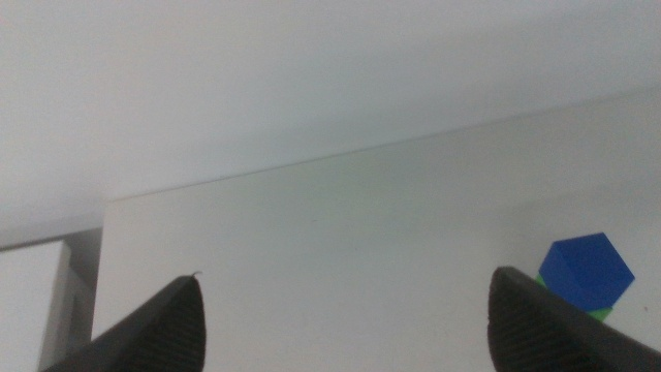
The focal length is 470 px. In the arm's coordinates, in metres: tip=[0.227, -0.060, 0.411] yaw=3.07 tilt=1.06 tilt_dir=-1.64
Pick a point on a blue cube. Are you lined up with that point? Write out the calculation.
Blue cube: at (585, 271)
Going straight down, the gripper lands: below the image
Error right in the image ≈ 0.210 m
Error up in the image ≈ 0.145 m
Image right, in the arm's axes = (cos(yaw), sin(yaw)) = (cos(3.07), sin(3.07)) = (-0.997, 0.072)
Image up, in the arm's axes = (-sin(yaw), cos(yaw)) = (-0.072, -0.997)
Move = error right × image right + error up × image up = 0.210 × (-0.997, 0.072) + 0.145 × (-0.072, -0.997) = (-0.220, -0.129) m
Goal = tip + move = (0.227, -0.060) + (-0.220, -0.129) = (0.007, -0.189) m
Length of the move = √((-0.220)² + (-0.129)²) = 0.255 m
Lined up (within 0.02 m)? 0.255 ≥ 0.02, so no
